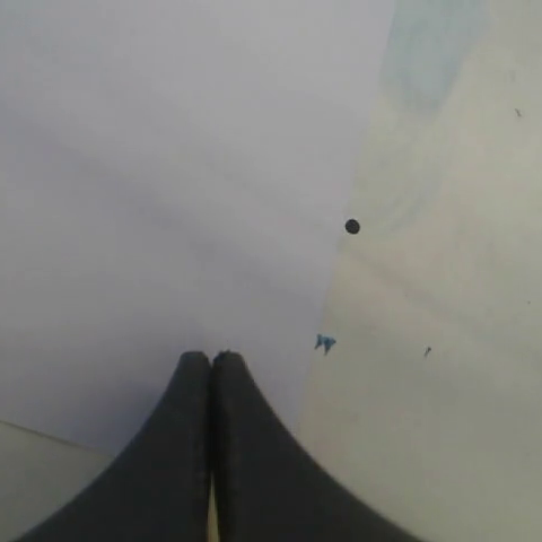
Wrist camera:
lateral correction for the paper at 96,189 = left
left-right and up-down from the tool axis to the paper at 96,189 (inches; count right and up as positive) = [-1.1, 1.5]
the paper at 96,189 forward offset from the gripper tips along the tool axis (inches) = 1.1
